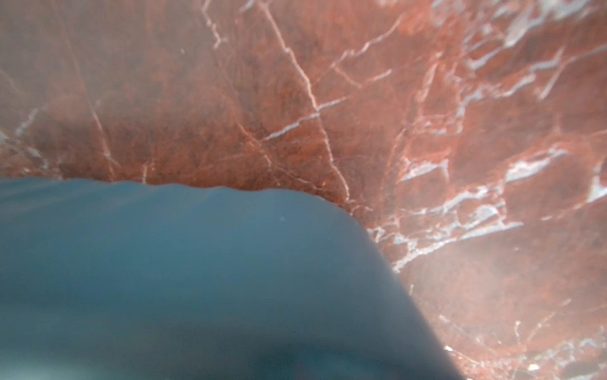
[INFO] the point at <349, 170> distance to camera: 76 millimeters
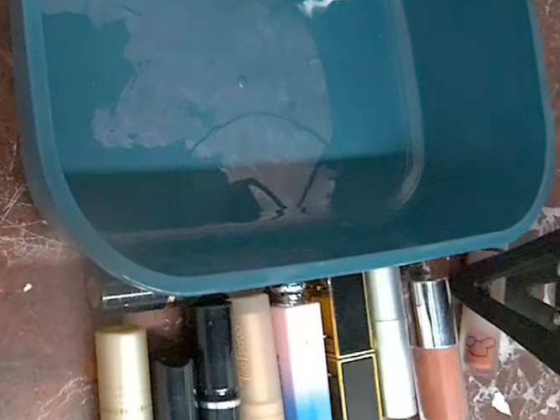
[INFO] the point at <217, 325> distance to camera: 244 millimeters
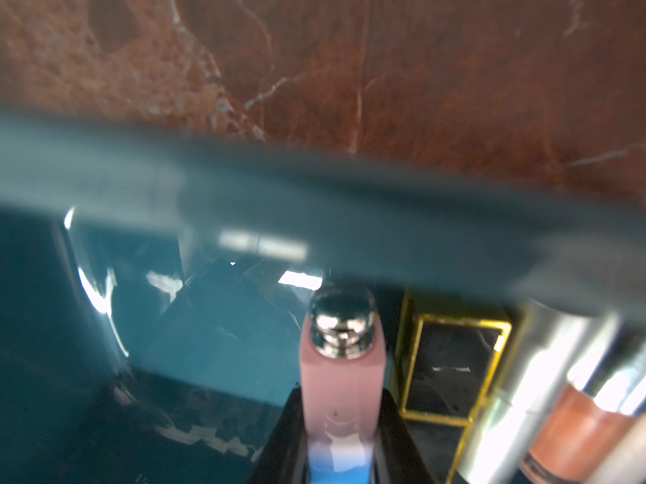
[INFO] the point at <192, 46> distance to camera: 75 millimeters
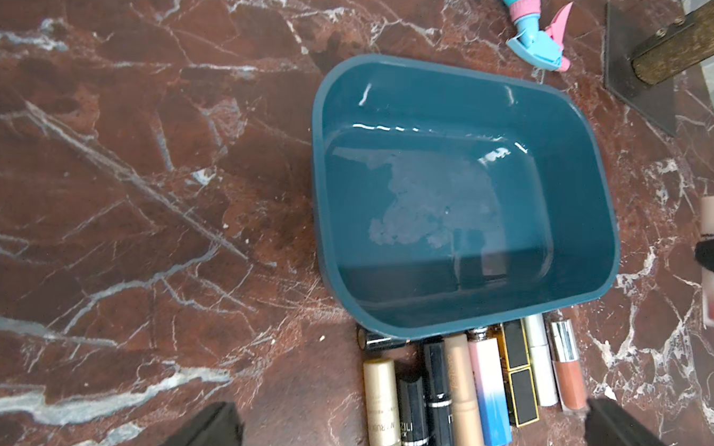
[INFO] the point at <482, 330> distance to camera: 270 millimeters
